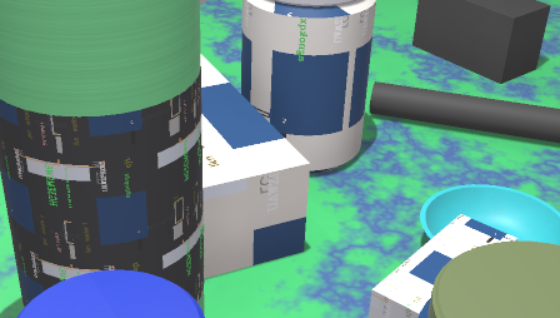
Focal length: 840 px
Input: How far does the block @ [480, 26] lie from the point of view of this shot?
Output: 28.0 in
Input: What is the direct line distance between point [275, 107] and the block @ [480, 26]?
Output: 9.6 in
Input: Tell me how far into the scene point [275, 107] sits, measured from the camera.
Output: 21.7 in
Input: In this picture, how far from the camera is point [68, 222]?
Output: 13.2 in
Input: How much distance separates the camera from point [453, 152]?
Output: 24.1 in
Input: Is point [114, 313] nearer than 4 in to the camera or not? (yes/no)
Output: no
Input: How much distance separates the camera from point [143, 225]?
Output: 13.6 in
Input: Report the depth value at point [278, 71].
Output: 21.2 in
